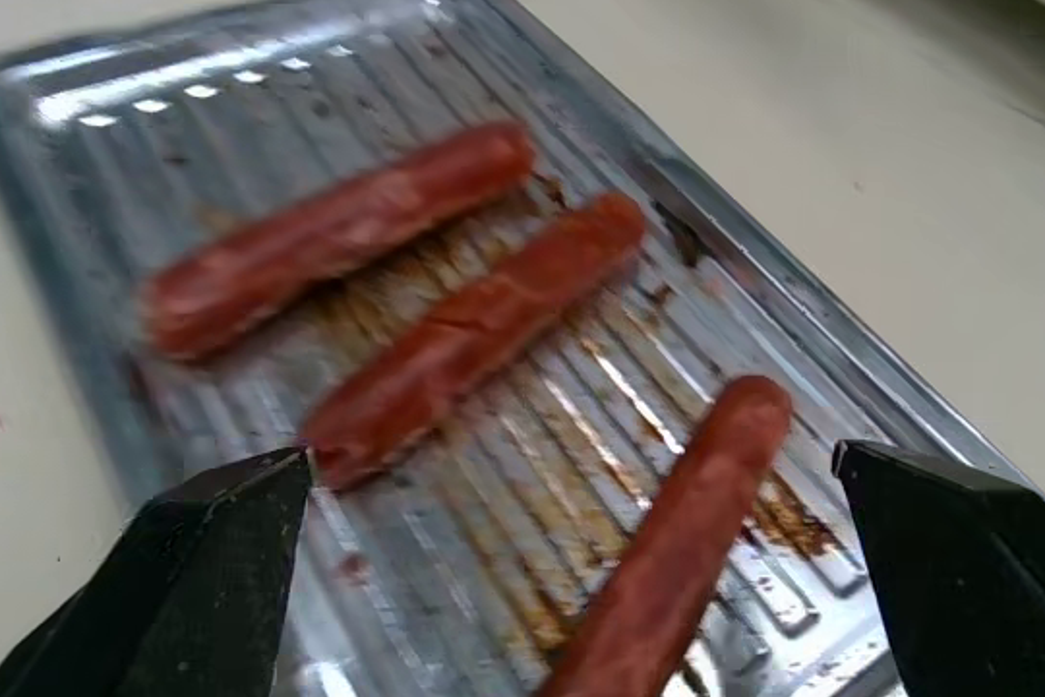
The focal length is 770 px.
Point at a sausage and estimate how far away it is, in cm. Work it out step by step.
Pixel: (645, 591)
Edges: (588, 600), (685, 651)
Size in pixels = sqrt((685 - 588)**2 + (651 - 600)**2) = 110 px
Actual size ~ 1.8 cm
Distance from the camera = focal length * actual size / size in pixels = 770 * 1.8 / 110 = 12.6 cm
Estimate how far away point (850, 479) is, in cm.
9.5
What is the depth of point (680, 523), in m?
0.133
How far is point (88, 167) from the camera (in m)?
0.172
